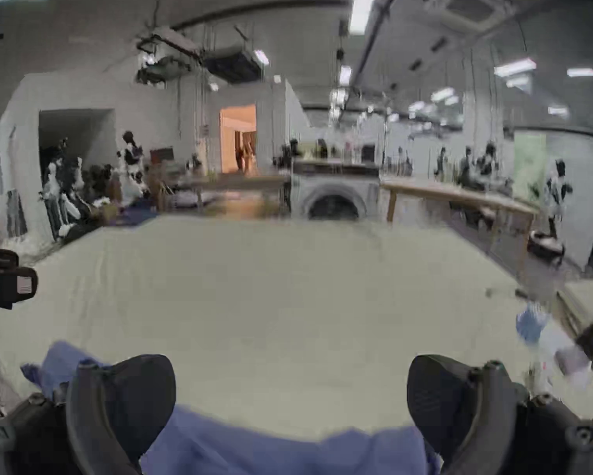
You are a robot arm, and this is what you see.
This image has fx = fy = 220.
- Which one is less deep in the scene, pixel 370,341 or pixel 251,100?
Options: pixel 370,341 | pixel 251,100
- pixel 370,341
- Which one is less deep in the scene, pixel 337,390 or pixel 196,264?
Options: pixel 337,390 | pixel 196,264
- pixel 337,390
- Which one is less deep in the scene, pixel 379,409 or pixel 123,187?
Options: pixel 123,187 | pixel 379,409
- pixel 379,409
